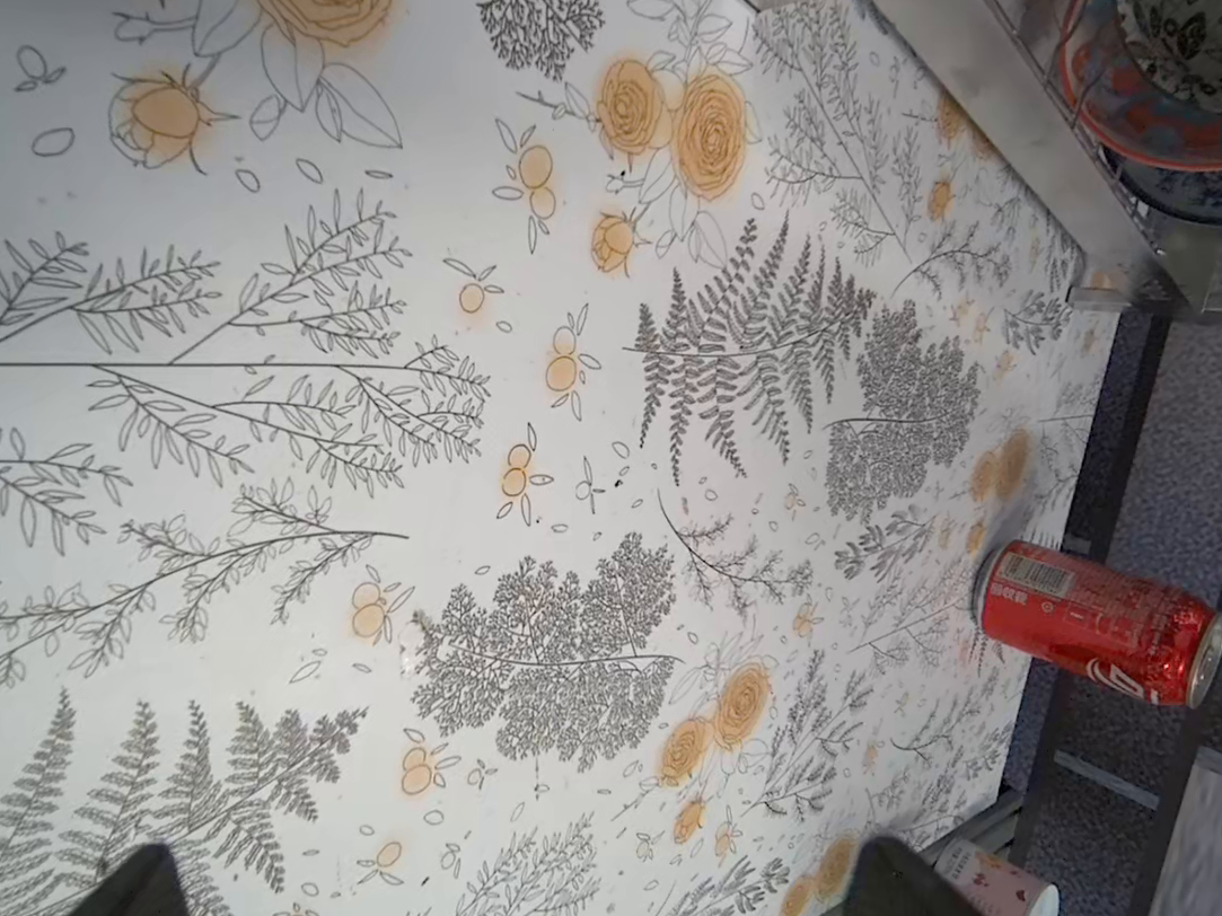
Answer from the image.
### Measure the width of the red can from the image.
roughly 2.5 inches

